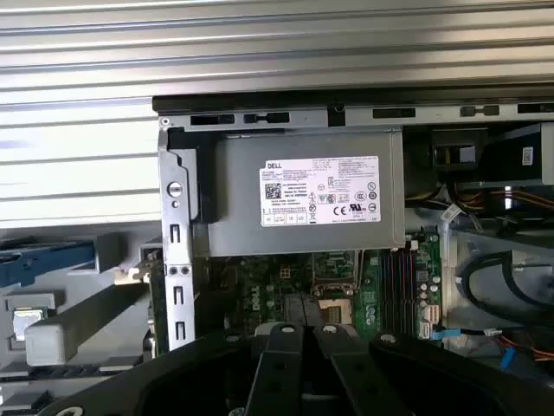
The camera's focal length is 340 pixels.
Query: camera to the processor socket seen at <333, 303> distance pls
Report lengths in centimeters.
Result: Roughly 37.0 cm.
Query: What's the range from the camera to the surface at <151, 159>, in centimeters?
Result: Roughly 37.5 cm.
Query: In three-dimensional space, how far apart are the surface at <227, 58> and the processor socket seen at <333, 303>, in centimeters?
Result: Roughly 28.9 cm.
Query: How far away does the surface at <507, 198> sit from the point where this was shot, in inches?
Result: Roughly 13.8 in.
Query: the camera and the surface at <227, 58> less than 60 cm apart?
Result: Yes.
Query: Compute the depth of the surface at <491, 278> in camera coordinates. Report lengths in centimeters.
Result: Roughly 38.7 cm.
